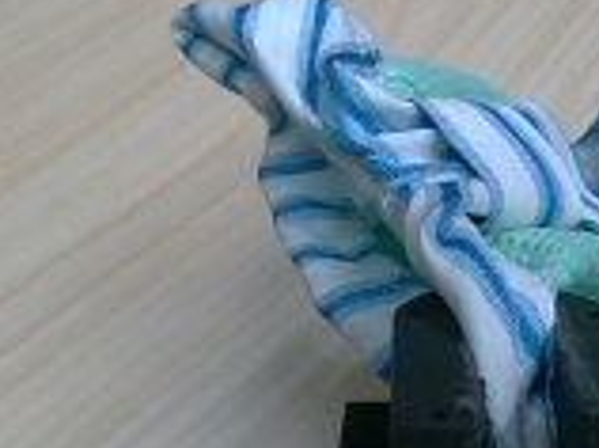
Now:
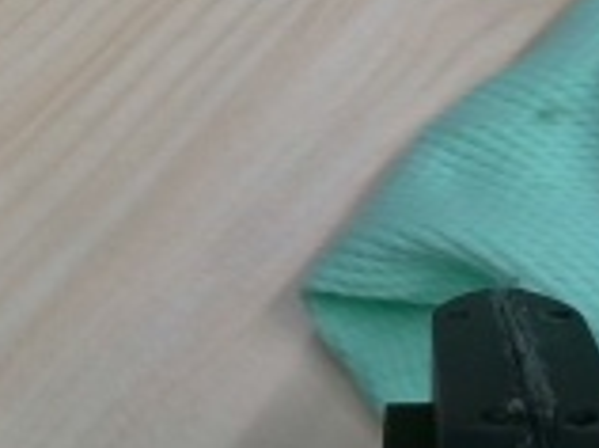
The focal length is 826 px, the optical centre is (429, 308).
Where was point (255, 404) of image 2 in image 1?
out of view
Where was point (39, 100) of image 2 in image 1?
[280, 275]
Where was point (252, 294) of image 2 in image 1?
hidden
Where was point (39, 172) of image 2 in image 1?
[277, 322]
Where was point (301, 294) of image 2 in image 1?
hidden
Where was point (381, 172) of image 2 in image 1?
hidden
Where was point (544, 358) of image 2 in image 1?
on the gripper
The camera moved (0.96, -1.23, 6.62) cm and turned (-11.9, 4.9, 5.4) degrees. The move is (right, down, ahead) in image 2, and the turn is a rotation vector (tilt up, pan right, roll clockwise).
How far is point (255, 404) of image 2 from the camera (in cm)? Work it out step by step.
In image 1: out of view, so can't triangulate
Estimated depth ≈ 13.8 cm
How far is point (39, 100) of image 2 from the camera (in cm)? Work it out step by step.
In image 1: (280, 275)
Lens distortion: small
Corrected for the turn = (280, 275) rotated by (11.9, -4.9, -5.4) degrees = (189, 115)
Parallax in x = 189 - 39 = 150 px
Pixels from centre = 189 - 429 = -240 px
Depth = (focal length × move right - pixels from centre × move ahead) / parallax = (826 × 0.96 - (-240) × 6.62) / 150 = (792.96 - (-1588.8)) / 150 = 2381.76 / 150 = 15.9 cm
